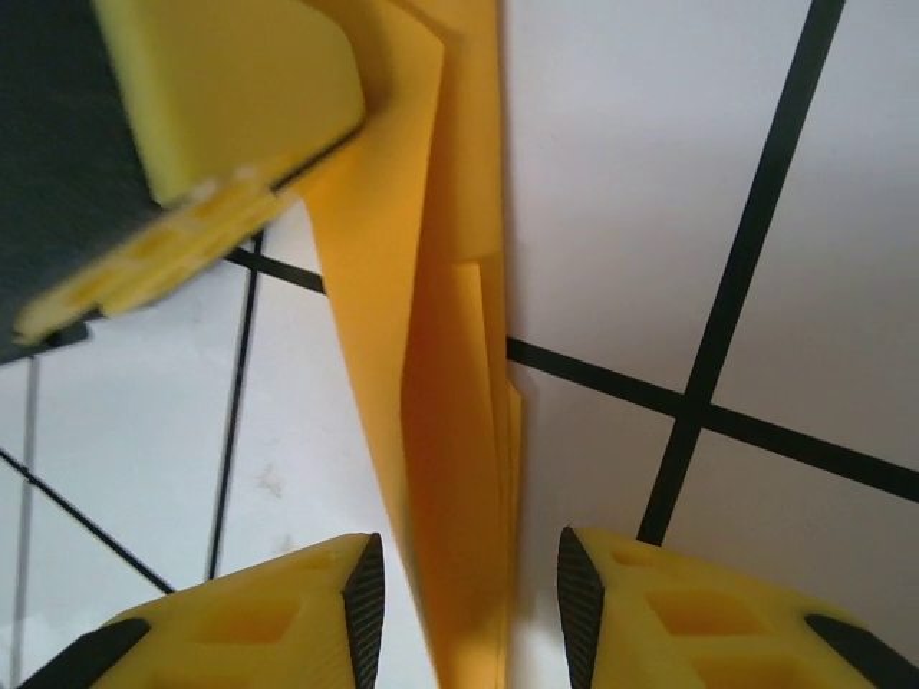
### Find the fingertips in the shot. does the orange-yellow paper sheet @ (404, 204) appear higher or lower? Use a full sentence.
The orange-yellow paper sheet @ (404, 204) is higher in the shot.

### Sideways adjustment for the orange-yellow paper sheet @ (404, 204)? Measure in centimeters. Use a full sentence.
Compared with the fingertips, the orange-yellow paper sheet @ (404, 204) sits off to the side by 1.2 centimeters left.

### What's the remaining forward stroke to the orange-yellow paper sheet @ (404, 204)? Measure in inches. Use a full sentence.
Depth-wise, along the approach, the orange-yellow paper sheet @ (404, 204) lies in front of the fingers by 1.5 inches.

